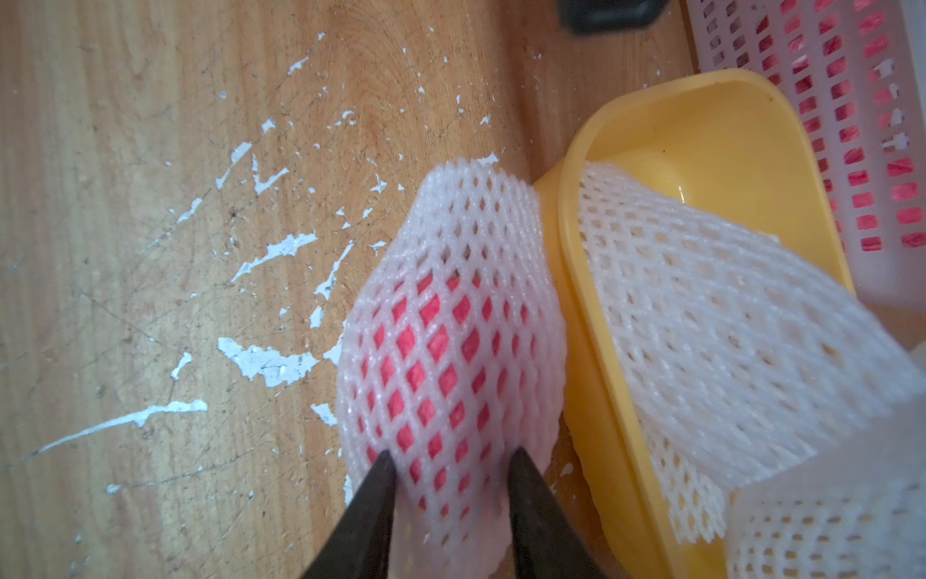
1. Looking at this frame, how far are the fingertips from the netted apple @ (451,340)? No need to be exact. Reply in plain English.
Straight-line range from the fingertips to the netted apple @ (451,340): 4cm.
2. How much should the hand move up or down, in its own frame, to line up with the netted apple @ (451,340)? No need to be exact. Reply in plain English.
The up/down offset of the netted apple @ (451,340) from the tool axis, in the tool frame, is 4cm up.
